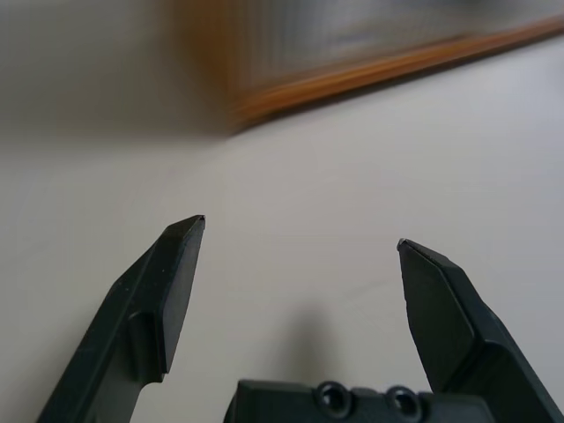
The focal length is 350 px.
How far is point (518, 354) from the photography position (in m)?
0.07

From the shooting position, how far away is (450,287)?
7.9 centimetres

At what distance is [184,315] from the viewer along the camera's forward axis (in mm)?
87

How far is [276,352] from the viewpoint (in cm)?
12.5

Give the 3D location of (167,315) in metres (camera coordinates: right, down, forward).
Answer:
(-0.023, 0.021, 0.071)

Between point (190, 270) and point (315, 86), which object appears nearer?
point (190, 270)

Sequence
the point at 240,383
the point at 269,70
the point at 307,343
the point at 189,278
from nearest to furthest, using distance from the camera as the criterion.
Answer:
the point at 240,383
the point at 189,278
the point at 307,343
the point at 269,70

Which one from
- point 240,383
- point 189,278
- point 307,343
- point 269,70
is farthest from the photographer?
point 269,70

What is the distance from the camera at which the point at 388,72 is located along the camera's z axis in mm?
234

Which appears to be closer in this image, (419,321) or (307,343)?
(419,321)

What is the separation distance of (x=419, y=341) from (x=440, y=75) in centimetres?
22.7

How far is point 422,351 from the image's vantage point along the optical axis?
88 mm

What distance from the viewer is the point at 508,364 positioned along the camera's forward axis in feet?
0.22

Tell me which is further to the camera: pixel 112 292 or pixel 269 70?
pixel 269 70

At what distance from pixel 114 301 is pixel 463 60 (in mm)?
299

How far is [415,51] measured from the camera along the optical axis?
0.24 metres

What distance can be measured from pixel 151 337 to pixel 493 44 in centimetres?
32.4

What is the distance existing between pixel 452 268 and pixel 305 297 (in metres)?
0.07

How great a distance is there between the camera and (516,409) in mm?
64

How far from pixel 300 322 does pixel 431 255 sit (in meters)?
0.06

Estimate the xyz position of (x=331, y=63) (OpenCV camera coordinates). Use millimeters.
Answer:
(31, -91, 212)

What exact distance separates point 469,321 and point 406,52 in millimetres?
221

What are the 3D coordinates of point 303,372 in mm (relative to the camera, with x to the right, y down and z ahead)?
(8, 57, 123)
